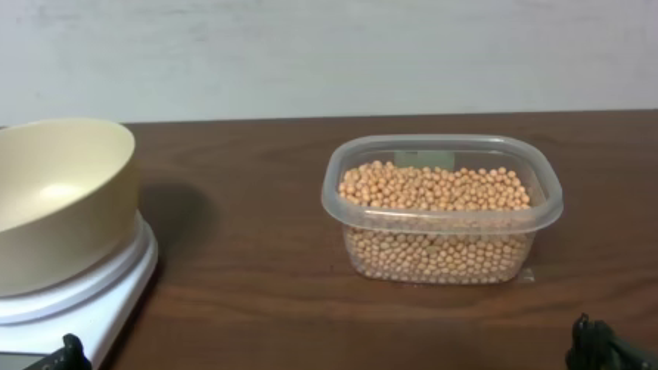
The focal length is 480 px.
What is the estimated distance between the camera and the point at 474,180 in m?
0.355

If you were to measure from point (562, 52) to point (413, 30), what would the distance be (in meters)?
0.174

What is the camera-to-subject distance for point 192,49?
59.5 cm

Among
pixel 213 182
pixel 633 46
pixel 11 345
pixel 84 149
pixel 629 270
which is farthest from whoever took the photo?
pixel 633 46

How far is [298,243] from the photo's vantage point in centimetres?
39.9

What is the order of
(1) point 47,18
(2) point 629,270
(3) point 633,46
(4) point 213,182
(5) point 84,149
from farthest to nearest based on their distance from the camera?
(1) point 47,18
(3) point 633,46
(4) point 213,182
(5) point 84,149
(2) point 629,270

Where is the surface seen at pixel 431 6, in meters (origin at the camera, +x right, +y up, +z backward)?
(0.115, 0.199, -0.548)

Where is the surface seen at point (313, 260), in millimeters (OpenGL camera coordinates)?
(-12, -60, -381)

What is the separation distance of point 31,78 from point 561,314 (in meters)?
0.673

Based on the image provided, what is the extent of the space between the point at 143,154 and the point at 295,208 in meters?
0.235

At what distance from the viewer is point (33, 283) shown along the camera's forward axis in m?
0.289

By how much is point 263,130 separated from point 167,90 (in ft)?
0.460

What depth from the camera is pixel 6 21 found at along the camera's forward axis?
0.594 metres

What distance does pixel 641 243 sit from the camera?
1.225ft

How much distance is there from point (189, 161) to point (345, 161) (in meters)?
0.244

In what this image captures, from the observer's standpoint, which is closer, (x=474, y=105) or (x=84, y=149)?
(x=84, y=149)

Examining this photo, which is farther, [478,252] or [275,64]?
[275,64]

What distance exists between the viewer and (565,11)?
54.0cm

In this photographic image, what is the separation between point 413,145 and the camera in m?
0.391

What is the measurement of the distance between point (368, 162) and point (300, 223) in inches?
3.38

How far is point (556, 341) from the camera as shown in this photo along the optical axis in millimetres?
297

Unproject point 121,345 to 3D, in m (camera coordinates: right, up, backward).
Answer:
(-0.141, -0.109, -0.316)
